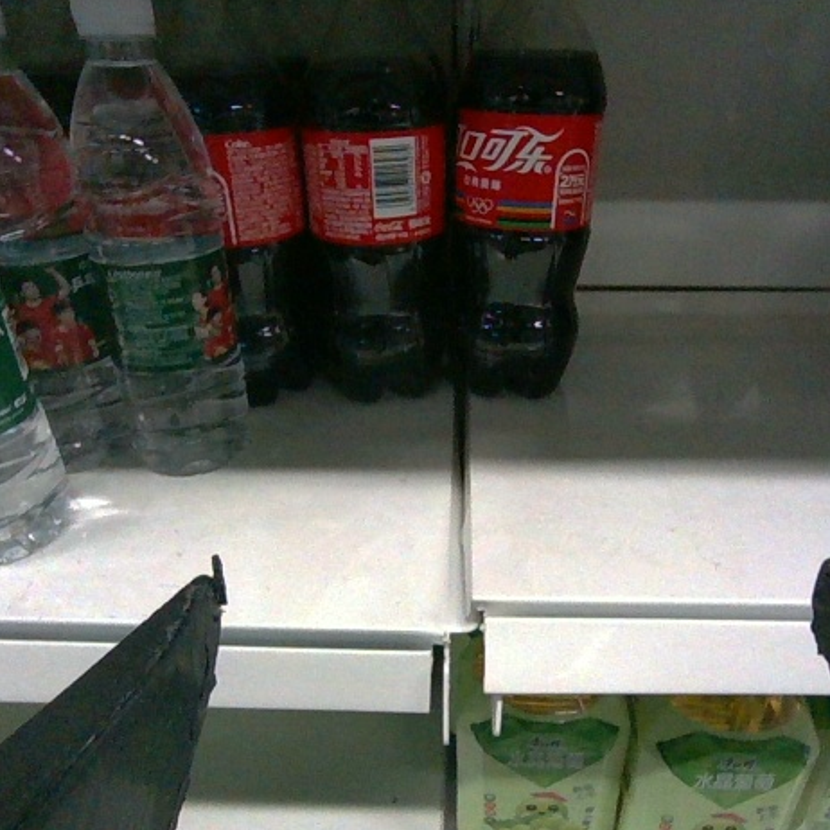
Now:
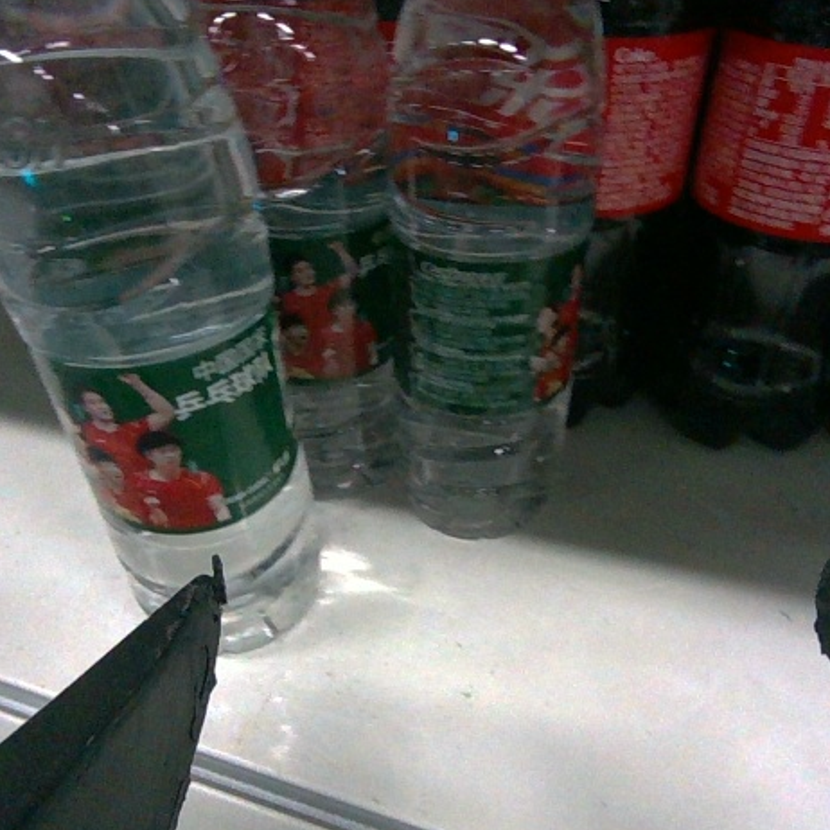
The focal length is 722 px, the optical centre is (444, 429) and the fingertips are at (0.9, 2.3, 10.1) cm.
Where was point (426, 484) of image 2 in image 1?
[145, 432]
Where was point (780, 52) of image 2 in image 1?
[322, 137]
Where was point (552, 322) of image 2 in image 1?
[204, 302]
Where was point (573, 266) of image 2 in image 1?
[212, 266]
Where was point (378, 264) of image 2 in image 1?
[86, 284]
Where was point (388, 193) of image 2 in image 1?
[84, 235]
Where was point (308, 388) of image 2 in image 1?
[46, 376]
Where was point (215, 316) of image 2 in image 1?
out of view
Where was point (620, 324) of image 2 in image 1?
[284, 323]
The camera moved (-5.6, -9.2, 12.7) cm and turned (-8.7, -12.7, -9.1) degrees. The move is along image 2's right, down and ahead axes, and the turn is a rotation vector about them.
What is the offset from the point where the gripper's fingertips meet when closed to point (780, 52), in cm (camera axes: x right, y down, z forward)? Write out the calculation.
Same point in image 1: (322, 137)
Lens distortion: small
Corrected for the turn = (322, 137) rotated by (8.7, 12.7, 9.1) degrees = (540, -2)
Parallax in x = 540 − 780 = -240 px
Pixels from centre = 540 − 444 = 96 px
Depth = (focal length × move right − pixels from centre × move ahead) / parallax = (722 × (-5.6) − 96 × 12.7) / (-240) = (-4043.2 − 1219.2) / (-240) = -5262.4 / (-240) = 21.9 cm
Right of the camera = (x − centre x) × depth / focal length = (780 − 444) × 21.9 / 722 = 10.2 cm
Down from the camera = (y − centre y) × depth / focal length = (52 − 429) × 21.9 / 722 = -11.4 cm
From the fingertips = (right, down, depth) − fingertips = (10.2, -11.4, 21.9) − (0.9, 2.3, 10.1) = (9.3, -13.7, 11.8) cm
Would the fingertips close on that exact spot? no
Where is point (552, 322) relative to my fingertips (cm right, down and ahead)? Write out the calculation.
Same point in image 1: (204, 302)
Lens distortion: small
Corrected for the turn = (204, 302) rotated by (8.7, 12.7, 9.1) degrees = (397, 169)
Parallax in x = 397 − 552 = -155 px
Pixels from centre = 397 − 444 = -47 px
Depth = (focal length × move right − pixels from centre × move ahead) / parallax = (722 × (-5.6) − (-47) × 12.7) / (-155) = (-4043.2 − (-596.9)) / (-155) = -3446.3 / (-155) = 22.2 cm
Right of the camera = (x − centre x) × depth / focal length = (552 − 444) × 22.2 / 722 = 3.3 cm
Down from the camera = (y − centre y) × depth / focal length = (322 − 429) × 22.2 / 722 = -3.3 cm
From the fingertips = (right, down, depth) − fingertips = (3.3, -3.3, 22.2) − (0.9, 2.3, 10.1) = (2.4, -5.6, 12.1) cm
Would the fingertips close on that exact spot? no
